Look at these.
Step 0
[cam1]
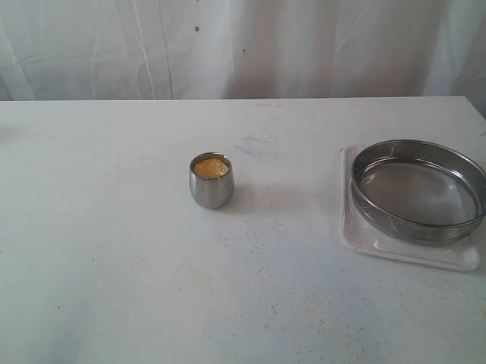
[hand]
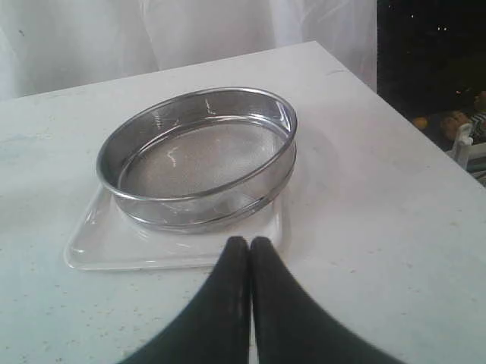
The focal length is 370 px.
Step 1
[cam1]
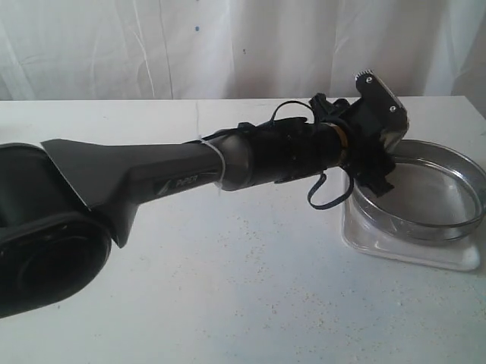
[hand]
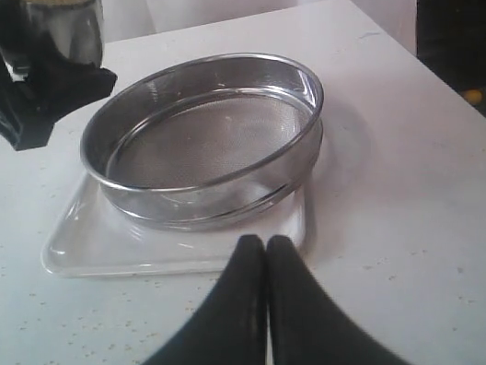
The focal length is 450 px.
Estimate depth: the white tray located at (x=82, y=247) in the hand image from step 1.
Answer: 36.3 cm or so.
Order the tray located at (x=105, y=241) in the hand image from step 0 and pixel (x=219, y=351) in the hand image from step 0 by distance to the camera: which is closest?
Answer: Pretty sure it's pixel (x=219, y=351) in the hand image from step 0.
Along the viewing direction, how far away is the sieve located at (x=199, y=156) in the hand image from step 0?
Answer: The sieve located at (x=199, y=156) in the hand image from step 0 sits about 44.7 cm away.
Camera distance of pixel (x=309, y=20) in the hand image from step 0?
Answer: It's roughly 70.0 cm from the lens.
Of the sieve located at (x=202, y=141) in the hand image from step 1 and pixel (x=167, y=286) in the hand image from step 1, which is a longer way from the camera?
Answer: the sieve located at (x=202, y=141) in the hand image from step 1
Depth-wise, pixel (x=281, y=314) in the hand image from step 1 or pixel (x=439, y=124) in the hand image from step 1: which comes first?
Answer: Pixel (x=281, y=314) in the hand image from step 1 is nearer the lens.
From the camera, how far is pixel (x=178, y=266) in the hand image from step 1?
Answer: 33.3 cm.
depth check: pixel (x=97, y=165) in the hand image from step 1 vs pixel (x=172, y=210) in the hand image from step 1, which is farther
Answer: The farther one is pixel (x=97, y=165) in the hand image from step 1.
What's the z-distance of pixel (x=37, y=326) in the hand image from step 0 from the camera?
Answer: I'd estimate 29.5 cm.
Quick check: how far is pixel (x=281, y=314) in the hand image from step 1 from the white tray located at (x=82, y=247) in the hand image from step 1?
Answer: Around 30.9 cm.
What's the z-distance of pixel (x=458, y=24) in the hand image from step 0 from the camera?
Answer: It's 171.3 cm away.
